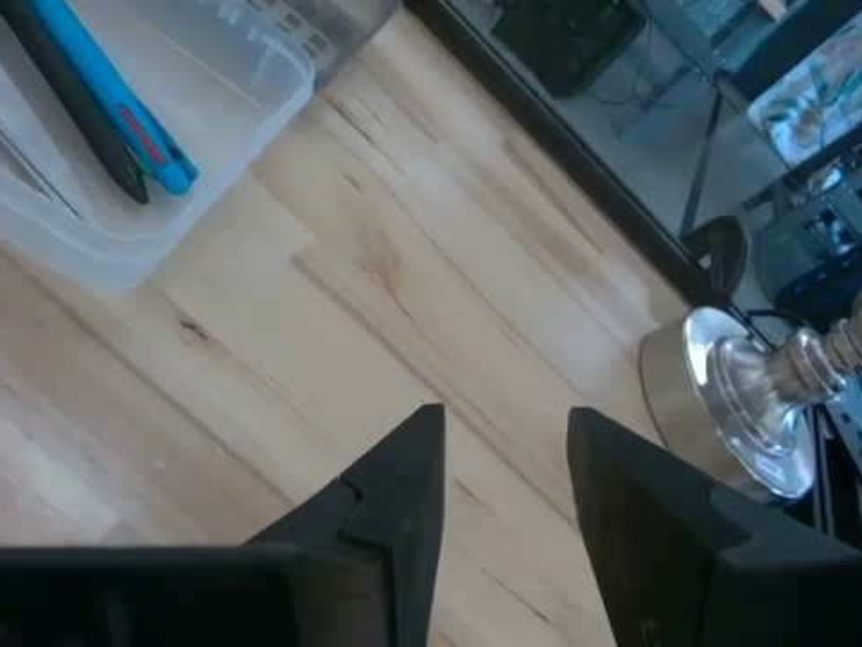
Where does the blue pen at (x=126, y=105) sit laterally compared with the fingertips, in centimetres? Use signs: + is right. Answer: -12.8
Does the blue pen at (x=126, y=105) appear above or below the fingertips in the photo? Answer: above
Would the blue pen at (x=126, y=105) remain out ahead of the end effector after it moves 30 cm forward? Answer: no
